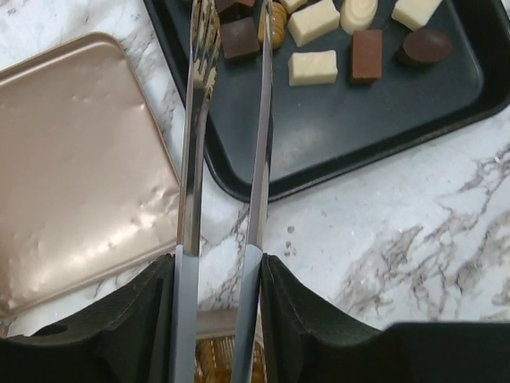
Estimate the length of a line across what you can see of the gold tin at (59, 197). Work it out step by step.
True size ~ 18.8 cm
Opposite edges: (8, 69), (93, 282)
Size in the image = sqrt((93 - 8)**2 + (282 - 69)**2) = 229 px
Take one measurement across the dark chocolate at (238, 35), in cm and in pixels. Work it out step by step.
True size ~ 2.8 cm
Opposite edges: (235, 21), (243, 59)
Size in the image = sqrt((243 - 235)**2 + (59 - 21)**2) = 39 px
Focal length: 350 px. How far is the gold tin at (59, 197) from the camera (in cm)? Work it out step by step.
Depth = focal length * true size / size in the image = 350 * 18.8 / 229 = 28.7 cm
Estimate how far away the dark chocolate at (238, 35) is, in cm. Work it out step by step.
Depth = focal length * true size / size in the image = 350 * 2.8 / 39 = 25.1 cm
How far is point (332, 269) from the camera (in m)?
0.28
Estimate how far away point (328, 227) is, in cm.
27.6
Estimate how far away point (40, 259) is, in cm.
28.2
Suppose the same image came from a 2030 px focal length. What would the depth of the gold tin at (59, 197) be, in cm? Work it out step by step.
Depth = focal length * true size / size in the image = 2030 * 18.8 / 229 = 166.7 cm
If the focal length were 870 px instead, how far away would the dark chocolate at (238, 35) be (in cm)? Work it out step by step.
Depth = focal length * true size / size in the image = 870 * 2.8 / 39 = 62.5 cm
